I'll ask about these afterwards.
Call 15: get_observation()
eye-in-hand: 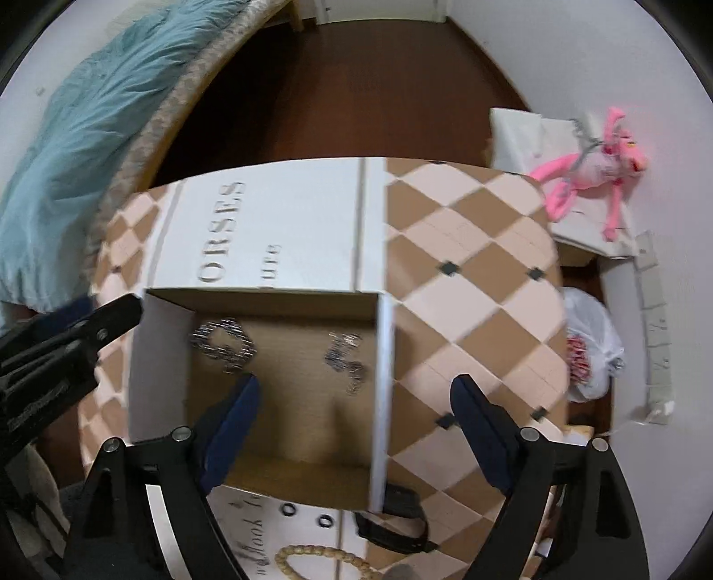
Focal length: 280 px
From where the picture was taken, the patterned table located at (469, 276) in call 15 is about 213 mm away.
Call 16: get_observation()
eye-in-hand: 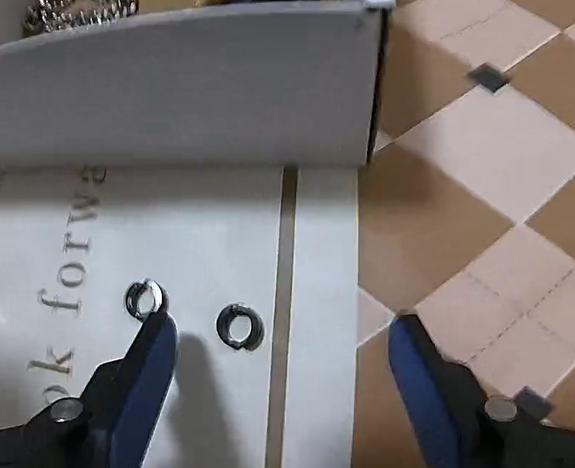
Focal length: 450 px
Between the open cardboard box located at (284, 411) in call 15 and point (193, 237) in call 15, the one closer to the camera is the open cardboard box located at (284, 411) in call 15.
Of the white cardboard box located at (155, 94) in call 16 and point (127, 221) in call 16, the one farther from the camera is point (127, 221) in call 16.
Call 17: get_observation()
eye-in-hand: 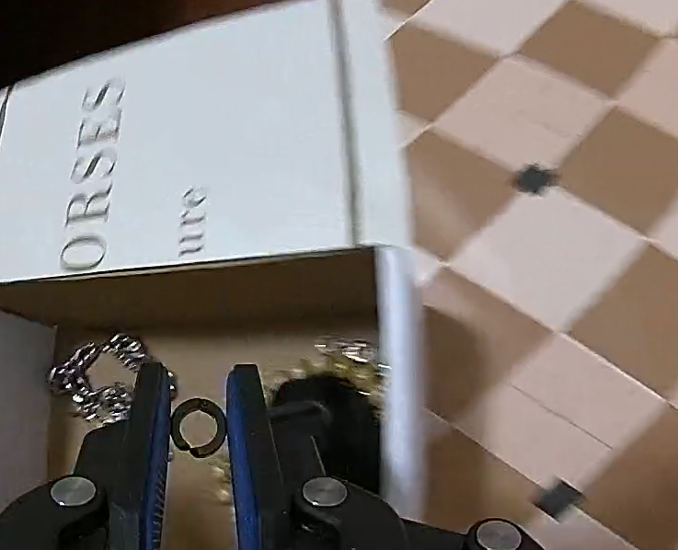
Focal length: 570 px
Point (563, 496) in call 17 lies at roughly 185 mm from the camera.
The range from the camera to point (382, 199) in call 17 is 235 mm.
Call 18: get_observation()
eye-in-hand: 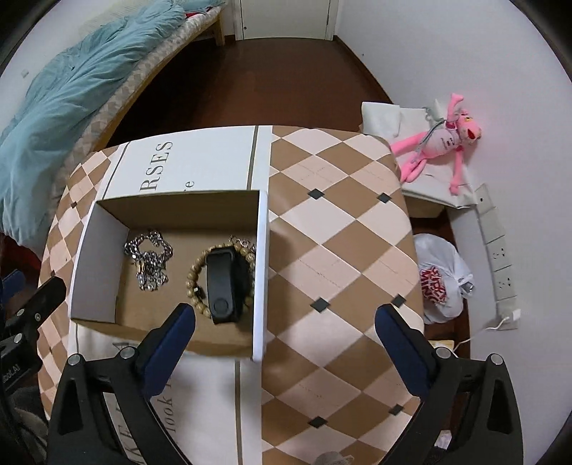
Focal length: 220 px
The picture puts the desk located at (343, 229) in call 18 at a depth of 230 mm.
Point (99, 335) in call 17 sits 246 mm from the camera.
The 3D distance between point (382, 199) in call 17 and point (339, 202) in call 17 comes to 19 mm.
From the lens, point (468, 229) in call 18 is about 551 mm away.
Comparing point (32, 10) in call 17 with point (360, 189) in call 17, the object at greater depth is point (32, 10) in call 17.
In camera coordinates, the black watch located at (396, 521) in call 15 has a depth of 169 mm.
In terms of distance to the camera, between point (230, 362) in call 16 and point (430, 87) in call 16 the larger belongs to point (430, 87) in call 16.
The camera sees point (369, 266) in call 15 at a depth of 223 mm.
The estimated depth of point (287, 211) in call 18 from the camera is 236 mm.
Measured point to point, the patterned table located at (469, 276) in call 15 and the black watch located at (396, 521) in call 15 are 212 mm apart.
